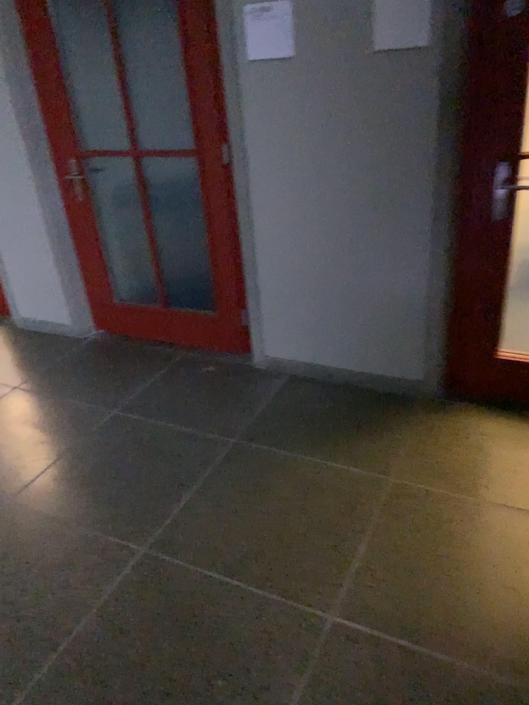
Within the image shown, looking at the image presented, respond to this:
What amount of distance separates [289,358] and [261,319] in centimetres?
25

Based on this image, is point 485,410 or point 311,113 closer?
point 311,113

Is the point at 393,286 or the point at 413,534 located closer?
the point at 413,534

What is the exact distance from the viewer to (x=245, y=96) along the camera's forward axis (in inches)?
101

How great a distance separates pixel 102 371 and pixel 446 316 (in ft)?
6.18

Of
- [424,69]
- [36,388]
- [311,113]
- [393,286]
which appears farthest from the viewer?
[36,388]

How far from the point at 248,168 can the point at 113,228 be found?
63.2 inches

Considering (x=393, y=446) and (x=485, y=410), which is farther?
(x=485, y=410)

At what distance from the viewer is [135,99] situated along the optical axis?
325cm

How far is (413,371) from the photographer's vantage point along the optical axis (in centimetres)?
284

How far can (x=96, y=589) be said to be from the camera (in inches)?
78.3

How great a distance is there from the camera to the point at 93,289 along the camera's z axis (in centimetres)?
361

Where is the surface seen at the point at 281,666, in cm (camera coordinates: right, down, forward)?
(5, 93, 169)

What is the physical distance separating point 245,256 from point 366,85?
979 millimetres

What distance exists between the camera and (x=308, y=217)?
2699 mm

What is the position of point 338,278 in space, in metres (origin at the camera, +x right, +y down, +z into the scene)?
(0.36, -0.32, 2.78)

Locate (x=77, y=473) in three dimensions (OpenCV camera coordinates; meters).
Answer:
(-0.80, 0.56, 2.54)

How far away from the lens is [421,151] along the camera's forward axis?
2348 mm

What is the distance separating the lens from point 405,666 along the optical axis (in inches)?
65.0

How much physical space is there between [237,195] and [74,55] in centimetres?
135

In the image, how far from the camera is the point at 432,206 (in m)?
2.45

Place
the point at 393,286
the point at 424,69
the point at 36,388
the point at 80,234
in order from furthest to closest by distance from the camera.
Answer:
the point at 80,234
the point at 36,388
the point at 393,286
the point at 424,69

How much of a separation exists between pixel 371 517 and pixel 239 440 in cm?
73
